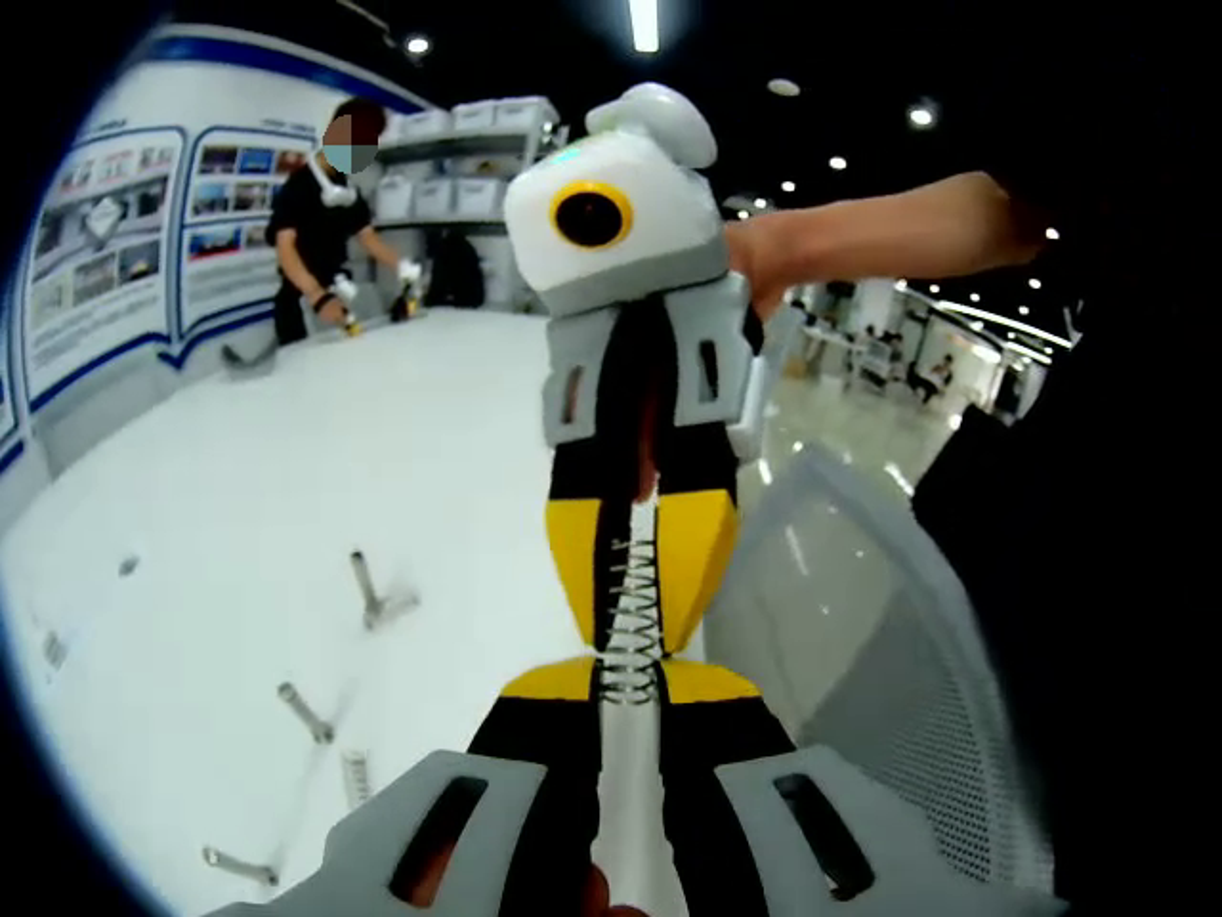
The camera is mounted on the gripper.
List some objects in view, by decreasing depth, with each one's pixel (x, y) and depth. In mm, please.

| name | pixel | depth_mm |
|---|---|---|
| black backpack | [457, 272] | 2014 |
| white storage bin | [434, 197] | 1960 |
| white storage bin | [474, 197] | 1959 |
| white storage bin | [394, 191] | 1882 |
| gray metal shelf | [455, 144] | 1774 |
| white headphones | [333, 195] | 881 |
| metal bolt | [373, 604] | 261 |
| metal bolt | [321, 732] | 158 |

